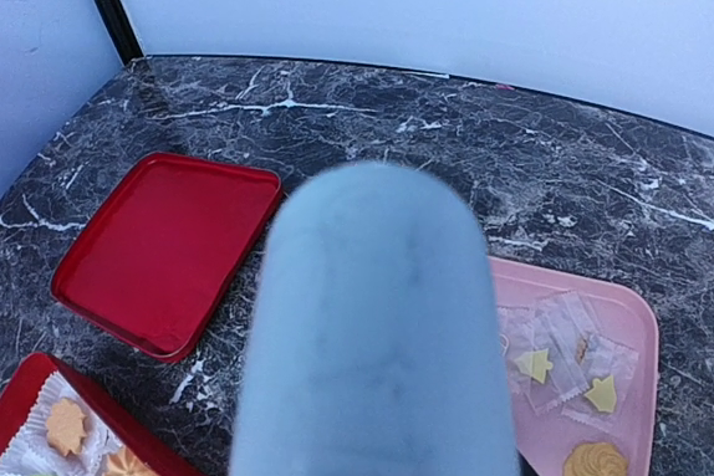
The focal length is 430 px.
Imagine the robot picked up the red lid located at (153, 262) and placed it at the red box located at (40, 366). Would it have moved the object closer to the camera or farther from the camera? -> closer
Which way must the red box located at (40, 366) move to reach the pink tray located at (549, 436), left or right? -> right
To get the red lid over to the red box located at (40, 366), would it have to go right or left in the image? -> left
